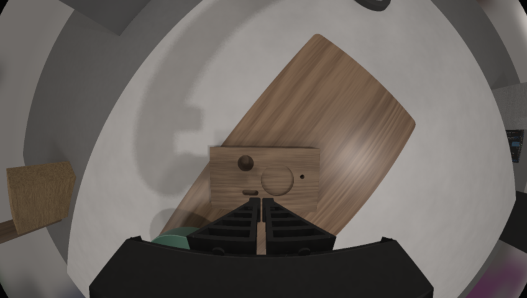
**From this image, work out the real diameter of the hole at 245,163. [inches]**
0.9 inches

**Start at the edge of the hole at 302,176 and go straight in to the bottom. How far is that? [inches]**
0.5 inches

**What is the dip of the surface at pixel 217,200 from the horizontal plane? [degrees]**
0 degrees

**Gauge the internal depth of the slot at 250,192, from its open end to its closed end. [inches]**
0.4 inches

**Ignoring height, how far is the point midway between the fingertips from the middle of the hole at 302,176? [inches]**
1.7 inches

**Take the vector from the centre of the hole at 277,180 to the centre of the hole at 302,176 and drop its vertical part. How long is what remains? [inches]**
1.3 inches

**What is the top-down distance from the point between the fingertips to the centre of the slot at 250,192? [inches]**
1.5 inches

